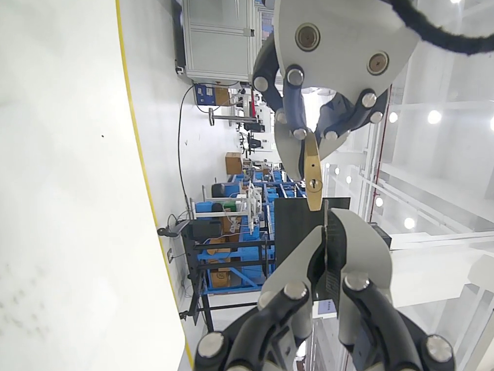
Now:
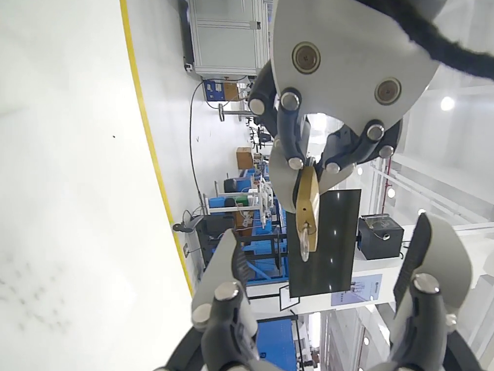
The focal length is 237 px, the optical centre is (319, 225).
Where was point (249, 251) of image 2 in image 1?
[236, 258]
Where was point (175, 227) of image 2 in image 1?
[159, 231]
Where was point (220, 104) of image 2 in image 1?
[210, 108]
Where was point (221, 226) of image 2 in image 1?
[208, 231]
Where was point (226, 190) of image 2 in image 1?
[213, 194]
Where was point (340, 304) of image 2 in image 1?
[327, 313]
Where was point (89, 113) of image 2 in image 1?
[77, 111]
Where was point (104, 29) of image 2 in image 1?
[97, 27]
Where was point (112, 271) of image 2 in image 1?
[94, 275]
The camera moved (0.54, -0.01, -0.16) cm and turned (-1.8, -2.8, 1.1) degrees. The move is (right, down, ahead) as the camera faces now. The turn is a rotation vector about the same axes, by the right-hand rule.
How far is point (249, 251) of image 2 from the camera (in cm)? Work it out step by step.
Same point in image 1: (236, 258)
Lens distortion: small
Corrected for the turn = (236, 258) rotated by (1.8, 2.8, -1.1) degrees = (250, 251)
Disparity in x = 250 - 249 = 1 px, too small to triangulate
Depth ~ 302.0 cm
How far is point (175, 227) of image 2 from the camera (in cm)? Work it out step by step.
Same point in image 1: (159, 231)
Lens distortion: too large to triangulate
Depth ~ 210.6 cm
